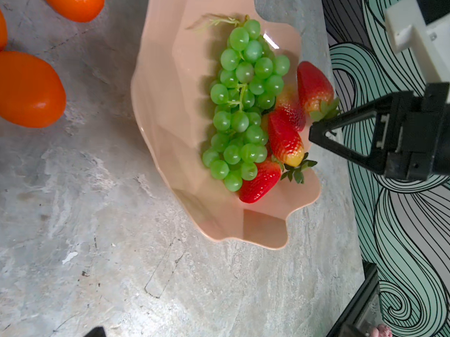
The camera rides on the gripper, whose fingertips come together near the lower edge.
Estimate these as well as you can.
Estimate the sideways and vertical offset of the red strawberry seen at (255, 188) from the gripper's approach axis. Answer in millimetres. right: 33 mm, down: 21 mm
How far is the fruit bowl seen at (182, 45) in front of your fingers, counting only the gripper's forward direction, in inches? about 7.9 in
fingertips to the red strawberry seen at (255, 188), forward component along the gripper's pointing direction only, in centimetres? about 17.2 cm
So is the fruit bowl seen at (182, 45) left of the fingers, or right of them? left
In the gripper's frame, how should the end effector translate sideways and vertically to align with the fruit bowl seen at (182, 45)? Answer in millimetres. left: 39 mm, up: 104 mm
